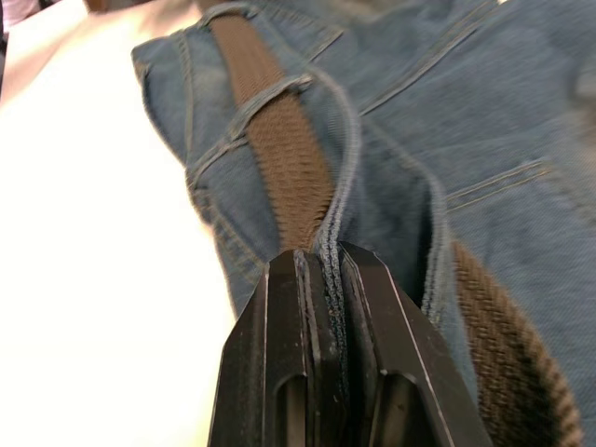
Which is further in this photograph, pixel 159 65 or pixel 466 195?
pixel 159 65

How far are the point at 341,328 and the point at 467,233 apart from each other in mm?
90

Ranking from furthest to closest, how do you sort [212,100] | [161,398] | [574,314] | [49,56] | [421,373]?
1. [49,56]
2. [212,100]
3. [161,398]
4. [574,314]
5. [421,373]

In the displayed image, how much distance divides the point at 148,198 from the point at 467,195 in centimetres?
19.2

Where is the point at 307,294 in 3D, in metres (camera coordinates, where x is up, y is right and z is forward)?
(-0.014, 0.002, 0.068)

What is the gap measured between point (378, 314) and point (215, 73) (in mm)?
229

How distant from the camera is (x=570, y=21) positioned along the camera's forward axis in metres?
0.192

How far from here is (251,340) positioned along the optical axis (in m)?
0.060

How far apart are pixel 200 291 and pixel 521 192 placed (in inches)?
5.92

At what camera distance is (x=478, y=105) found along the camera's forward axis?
0.583 ft

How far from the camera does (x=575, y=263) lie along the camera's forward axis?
12.5cm

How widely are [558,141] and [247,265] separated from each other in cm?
14.4

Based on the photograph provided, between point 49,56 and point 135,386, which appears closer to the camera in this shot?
point 135,386

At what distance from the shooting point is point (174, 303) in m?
0.184

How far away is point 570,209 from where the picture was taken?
0.451 ft

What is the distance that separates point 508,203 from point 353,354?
11.4 cm

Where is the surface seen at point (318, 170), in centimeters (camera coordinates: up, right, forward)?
(1.9, 0.8, 13.8)

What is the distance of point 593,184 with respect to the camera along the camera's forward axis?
14.1cm

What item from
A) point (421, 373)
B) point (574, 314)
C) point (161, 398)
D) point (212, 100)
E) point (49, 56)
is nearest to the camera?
point (421, 373)

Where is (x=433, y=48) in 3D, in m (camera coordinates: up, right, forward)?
(0.099, 0.079, 0.208)

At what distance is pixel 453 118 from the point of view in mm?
177

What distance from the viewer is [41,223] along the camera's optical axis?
266 millimetres

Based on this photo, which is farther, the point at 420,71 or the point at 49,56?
the point at 49,56
